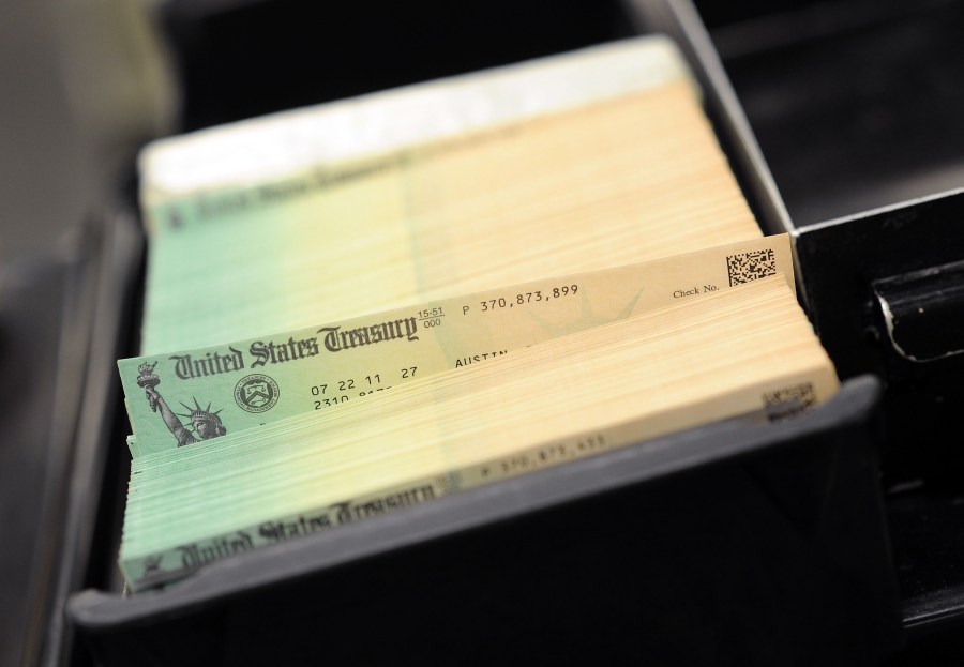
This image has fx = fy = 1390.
Calculate the distance from point column 927, row 252 to the green check paper seen at column 407, row 342. No need to be exact. About 6in.
Estimate how far from the lens the green check paper seen at column 407, row 342 is. No need to be exact. About 15in.
Give the depth of point column 319, row 344 relative to the camera. No need to be exact. About 15in.
